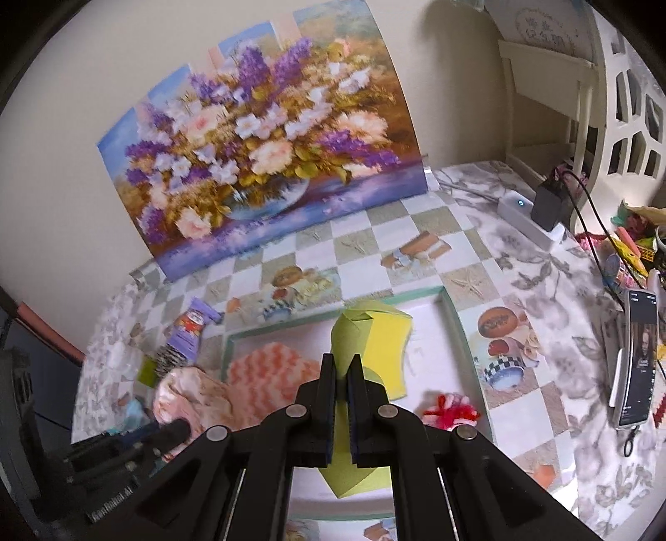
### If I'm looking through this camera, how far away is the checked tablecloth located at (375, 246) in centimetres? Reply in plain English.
That's 37.8 centimetres.

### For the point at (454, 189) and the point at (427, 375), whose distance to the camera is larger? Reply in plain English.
The point at (454, 189) is further.

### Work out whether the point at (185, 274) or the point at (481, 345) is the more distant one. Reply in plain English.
The more distant is the point at (185, 274).

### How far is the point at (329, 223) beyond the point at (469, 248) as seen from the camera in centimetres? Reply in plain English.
The point at (329, 223) is 11.6 centimetres farther back.

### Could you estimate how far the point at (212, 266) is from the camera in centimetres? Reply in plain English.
Roughly 48.9 centimetres from the viewpoint.

